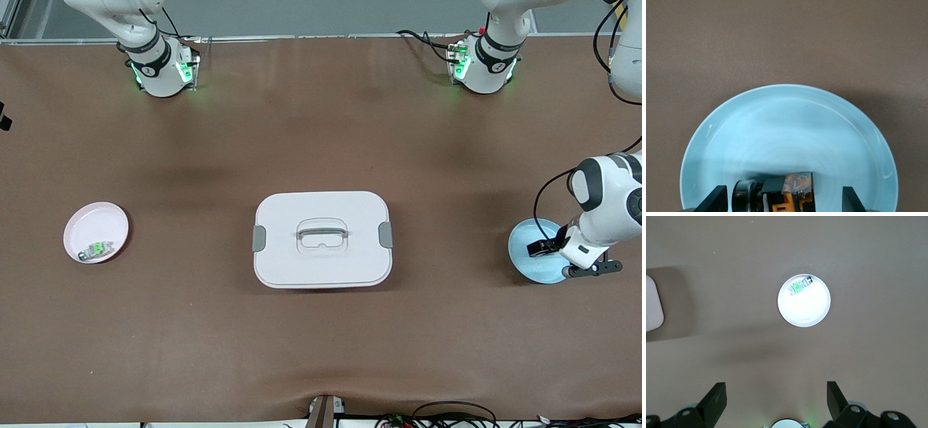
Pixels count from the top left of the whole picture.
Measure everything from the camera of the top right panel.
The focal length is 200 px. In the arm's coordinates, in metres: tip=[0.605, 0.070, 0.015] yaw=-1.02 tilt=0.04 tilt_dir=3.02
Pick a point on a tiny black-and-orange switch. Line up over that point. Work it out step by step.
Tiny black-and-orange switch: pixel (785, 207)
Going straight down, the gripper lands at: (785, 197)
Offset right in the image ≈ 0.001 m
Offset up in the image ≈ -0.002 m
Image right, in the arm's axes = (cos(yaw), sin(yaw)) = (cos(-1.02), sin(-1.02)) = (0.523, -0.852)
Image up, in the arm's axes = (-sin(yaw), cos(yaw)) = (0.852, 0.523)
Move = offset right · image right + offset up · image up = 0.001 · (0.523, -0.852) + (-0.002) · (0.852, 0.523) = (-0.001, -0.002) m
Target = tip + move = (0.605, 0.070) + (-0.001, -0.002) = (0.604, 0.068) m
Distance to move = √((-0.001)² + (-0.002)²) = 0.002 m
Lined up to begin with (within 0.02 m)? 0.002 < 0.02, so yes
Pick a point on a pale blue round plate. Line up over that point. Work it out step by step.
Pale blue round plate: pixel (785, 126)
Going straight down, the gripper lands at: (785, 197)
Offset right in the image ≈ 0.001 m
Offset up in the image ≈ 0.058 m
Image right, in the arm's axes = (cos(yaw), sin(yaw)) = (cos(-1.02), sin(-1.02)) = (0.523, -0.852)
Image up, in the arm's axes = (-sin(yaw), cos(yaw)) = (0.852, 0.523)
Move = offset right · image right + offset up · image up = 0.001 · (0.523, -0.852) + 0.058 · (0.852, 0.523) = (0.050, 0.029) m
Target = tip + move = (0.605, 0.070) + (0.050, 0.029) = (0.655, 0.099) m
Distance to move = √(0.050² + 0.029²) = 0.058 m
Lined up to begin with (within 0.02 m)? 0.058 ≥ 0.02, so no
